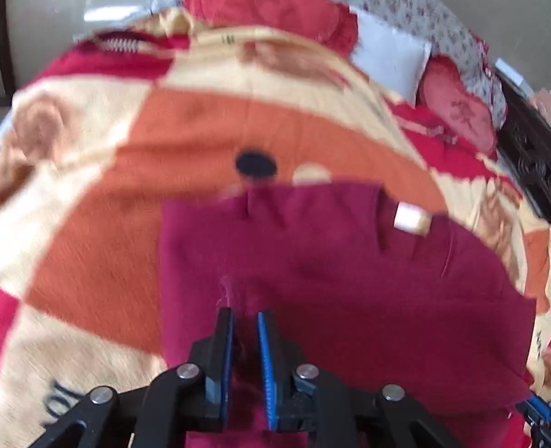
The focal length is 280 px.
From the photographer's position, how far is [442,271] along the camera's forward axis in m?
0.240

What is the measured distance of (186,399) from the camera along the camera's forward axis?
0.063m

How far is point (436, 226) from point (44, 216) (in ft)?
1.143

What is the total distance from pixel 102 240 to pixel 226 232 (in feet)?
0.272

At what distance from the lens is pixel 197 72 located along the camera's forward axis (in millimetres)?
278

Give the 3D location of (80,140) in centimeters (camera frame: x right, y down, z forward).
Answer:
(-17.3, -8.1, 20.0)

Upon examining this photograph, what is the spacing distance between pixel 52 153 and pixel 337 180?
0.265 meters

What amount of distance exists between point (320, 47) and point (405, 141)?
20.6 cm

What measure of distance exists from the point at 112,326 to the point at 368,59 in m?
0.753

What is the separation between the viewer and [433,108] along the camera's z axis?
73.7 cm

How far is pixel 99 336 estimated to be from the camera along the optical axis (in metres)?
0.130

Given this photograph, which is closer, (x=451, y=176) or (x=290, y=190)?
(x=290, y=190)

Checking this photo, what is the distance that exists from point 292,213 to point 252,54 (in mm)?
238

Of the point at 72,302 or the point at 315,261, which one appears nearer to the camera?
the point at 72,302

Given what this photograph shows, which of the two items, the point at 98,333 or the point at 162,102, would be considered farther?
the point at 162,102

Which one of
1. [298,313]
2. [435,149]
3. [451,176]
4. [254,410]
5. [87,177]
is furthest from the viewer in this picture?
[435,149]

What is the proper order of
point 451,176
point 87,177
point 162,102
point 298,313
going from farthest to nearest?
1. point 451,176
2. point 162,102
3. point 87,177
4. point 298,313

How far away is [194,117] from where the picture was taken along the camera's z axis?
0.746ft

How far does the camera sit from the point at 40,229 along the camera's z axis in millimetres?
141

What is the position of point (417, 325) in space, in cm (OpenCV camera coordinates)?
(11.6, 7.7, 19.1)

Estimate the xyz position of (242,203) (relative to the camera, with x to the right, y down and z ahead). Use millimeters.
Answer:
(-24, -15, 205)

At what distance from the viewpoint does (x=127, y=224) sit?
6.72 inches

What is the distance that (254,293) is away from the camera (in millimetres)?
150
